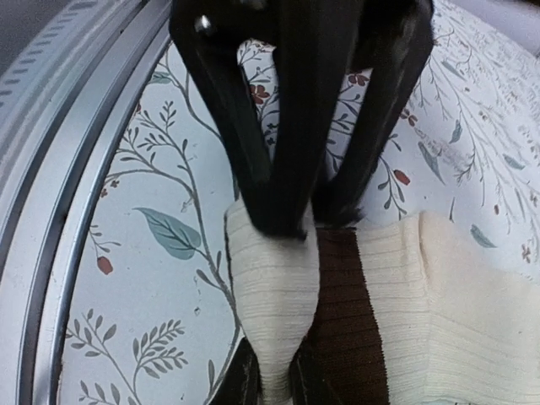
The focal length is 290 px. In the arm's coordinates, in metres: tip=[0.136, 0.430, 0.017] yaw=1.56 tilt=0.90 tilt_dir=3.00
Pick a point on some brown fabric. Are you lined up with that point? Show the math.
Brown fabric: pixel (343, 337)
Spot straight below the gripper: (270, 346)
Error right in the image ≈ 0.029 m
Error up in the image ≈ 0.002 m
Image right, in the arm's axes = (cos(yaw), sin(yaw)) = (cos(1.56), sin(1.56)) = (0.011, 1.000)
Image up, in the arm's axes = (-sin(yaw), cos(yaw)) = (-1.000, 0.011)
Move = error right * image right + error up * image up = 0.029 * (0.011, 1.000) + 0.002 * (-1.000, 0.011) = (-0.002, 0.029) m
Goal = tip + move = (0.136, 0.430) + (-0.002, 0.029) = (0.134, 0.459) m
Length of the move = sqrt((-0.002)^2 + 0.029^2) = 0.029 m
Lined up (within 0.02 m)? 0.029 >= 0.02, so no
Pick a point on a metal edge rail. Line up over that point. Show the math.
Metal edge rail: pixel (27, 270)
Spot straight below the gripper: (270, 346)
Error right in the image ≈ -0.110 m
Error up in the image ≈ 0.022 m
Image right, in the arm's axes = (cos(yaw), sin(yaw)) = (cos(1.56), sin(1.56)) = (0.011, 1.000)
Image up, in the arm's axes = (-sin(yaw), cos(yaw)) = (-1.000, 0.011)
Move = error right * image right + error up * image up = -0.110 * (0.011, 1.000) + 0.022 * (-1.000, 0.011) = (-0.023, -0.110) m
Goal = tip + move = (0.136, 0.430) + (-0.023, -0.110) = (0.113, 0.320) m
Length of the move = sqrt((-0.023)^2 + (-0.110)^2) = 0.112 m
Lined up to begin with (within 0.02 m)? 0.112 >= 0.02, so no
